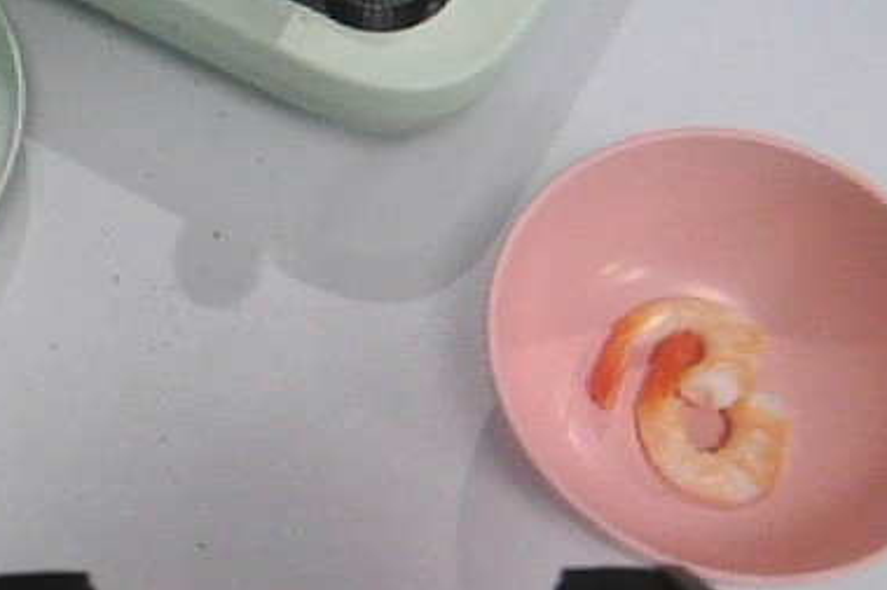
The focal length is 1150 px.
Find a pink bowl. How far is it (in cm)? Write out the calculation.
Position in the image: (745, 221)
Endpoints: (736, 132), (736, 574)
Span in pixels = 574 - 132 = 442 px
True span ≈ 12.8 cm
Distance from the camera = focal length · true span / span in pixels = 1150 · 12.8 / 442 = 33.3 cm
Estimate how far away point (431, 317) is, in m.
0.381
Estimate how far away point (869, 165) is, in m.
0.408
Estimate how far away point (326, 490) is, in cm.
35.7
